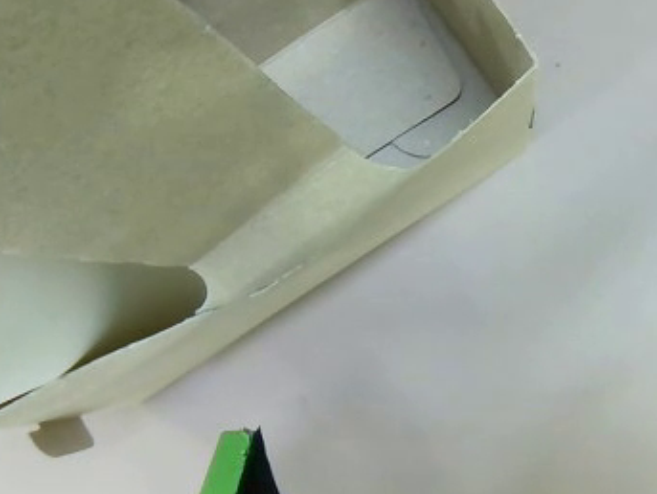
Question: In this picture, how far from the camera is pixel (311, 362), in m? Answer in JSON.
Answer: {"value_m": 0.249}

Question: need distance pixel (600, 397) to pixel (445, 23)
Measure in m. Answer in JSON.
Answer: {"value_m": 0.145}

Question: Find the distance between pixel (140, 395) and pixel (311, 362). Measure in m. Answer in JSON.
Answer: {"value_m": 0.067}

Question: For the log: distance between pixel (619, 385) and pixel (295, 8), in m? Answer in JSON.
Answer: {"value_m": 0.176}

